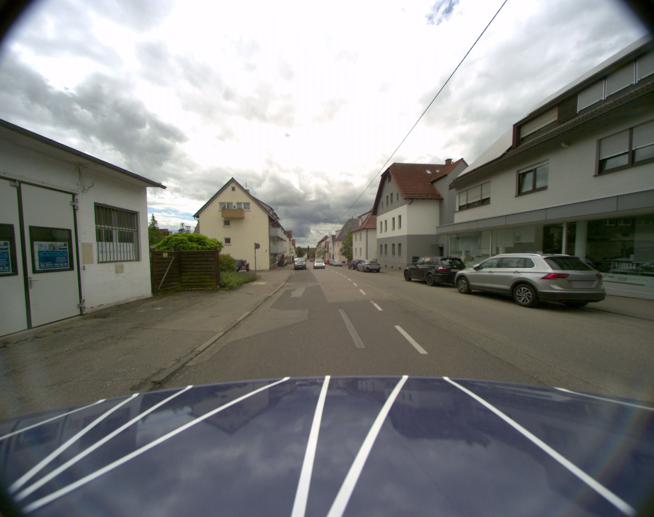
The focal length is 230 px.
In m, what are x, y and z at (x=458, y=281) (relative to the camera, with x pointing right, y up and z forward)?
(5.58, -0.86, 9.83)

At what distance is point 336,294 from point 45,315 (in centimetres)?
863

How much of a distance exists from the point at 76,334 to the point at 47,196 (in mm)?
3320

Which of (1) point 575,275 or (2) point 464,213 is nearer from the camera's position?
(1) point 575,275

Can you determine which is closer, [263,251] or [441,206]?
[441,206]

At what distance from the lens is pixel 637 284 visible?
796 centimetres

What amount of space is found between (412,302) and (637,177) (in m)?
8.76

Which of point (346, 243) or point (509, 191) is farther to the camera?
point (346, 243)

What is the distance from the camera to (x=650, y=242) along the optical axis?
25.1ft

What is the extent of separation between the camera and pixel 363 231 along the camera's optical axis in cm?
4310

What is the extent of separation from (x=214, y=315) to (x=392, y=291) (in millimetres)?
7680

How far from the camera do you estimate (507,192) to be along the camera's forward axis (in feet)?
43.4

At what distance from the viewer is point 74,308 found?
19.7 ft

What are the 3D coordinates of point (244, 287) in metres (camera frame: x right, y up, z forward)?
(-4.86, -1.52, 13.36)

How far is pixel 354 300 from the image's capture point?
8840 millimetres

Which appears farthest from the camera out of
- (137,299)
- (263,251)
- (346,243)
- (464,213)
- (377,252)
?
(346,243)

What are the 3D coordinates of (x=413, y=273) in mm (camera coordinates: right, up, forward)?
(5322, -773, 14354)

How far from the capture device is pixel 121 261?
305 inches

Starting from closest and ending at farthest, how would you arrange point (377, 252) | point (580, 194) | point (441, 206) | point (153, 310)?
point (153, 310) < point (580, 194) < point (441, 206) < point (377, 252)

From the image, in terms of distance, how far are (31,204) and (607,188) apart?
17.7 m

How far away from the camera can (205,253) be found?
11010mm

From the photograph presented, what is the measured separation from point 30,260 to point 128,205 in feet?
11.2

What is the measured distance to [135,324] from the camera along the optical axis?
6.10 metres
